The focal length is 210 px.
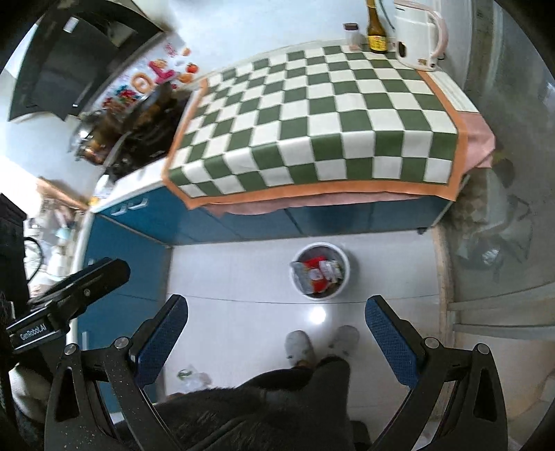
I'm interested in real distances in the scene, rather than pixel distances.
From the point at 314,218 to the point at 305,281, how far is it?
0.883 ft

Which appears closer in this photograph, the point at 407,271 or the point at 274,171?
the point at 274,171

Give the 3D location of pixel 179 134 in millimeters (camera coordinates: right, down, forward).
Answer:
(-354, -371, 654)

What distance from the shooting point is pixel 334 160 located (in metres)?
0.49

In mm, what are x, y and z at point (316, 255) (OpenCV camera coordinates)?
(180, 88, 976)

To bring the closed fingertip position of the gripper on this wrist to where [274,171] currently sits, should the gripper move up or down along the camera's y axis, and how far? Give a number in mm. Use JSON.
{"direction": "up", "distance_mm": 208}

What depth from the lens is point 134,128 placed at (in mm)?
586

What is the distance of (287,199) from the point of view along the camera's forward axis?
26.54 inches

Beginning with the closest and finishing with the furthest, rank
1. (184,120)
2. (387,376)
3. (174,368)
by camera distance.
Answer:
(184,120), (387,376), (174,368)

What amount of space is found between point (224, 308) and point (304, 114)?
1142mm

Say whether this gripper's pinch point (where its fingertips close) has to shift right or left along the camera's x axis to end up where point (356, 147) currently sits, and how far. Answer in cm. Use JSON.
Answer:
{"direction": "right", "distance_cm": 18.2}

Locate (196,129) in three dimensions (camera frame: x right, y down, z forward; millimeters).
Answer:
(-276, -365, 627)

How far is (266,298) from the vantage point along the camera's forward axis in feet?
3.87

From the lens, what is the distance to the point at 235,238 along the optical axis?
1.25 metres

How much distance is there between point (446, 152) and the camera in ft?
1.23

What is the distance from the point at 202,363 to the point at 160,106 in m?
1.43

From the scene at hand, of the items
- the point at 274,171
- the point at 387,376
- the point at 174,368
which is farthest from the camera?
the point at 174,368

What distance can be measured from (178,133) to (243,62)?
0.42 meters

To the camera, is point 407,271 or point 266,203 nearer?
point 266,203

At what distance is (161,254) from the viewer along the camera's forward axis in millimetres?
1404

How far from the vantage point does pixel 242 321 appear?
46.36 inches

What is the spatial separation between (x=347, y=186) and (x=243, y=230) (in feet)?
2.14

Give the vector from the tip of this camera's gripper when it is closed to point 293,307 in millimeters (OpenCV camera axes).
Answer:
(90, 349, 983)

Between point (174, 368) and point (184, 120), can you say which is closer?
point (184, 120)

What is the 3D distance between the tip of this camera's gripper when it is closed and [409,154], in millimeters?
493

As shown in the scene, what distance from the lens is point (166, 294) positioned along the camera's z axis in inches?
55.55

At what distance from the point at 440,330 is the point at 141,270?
182.2 cm
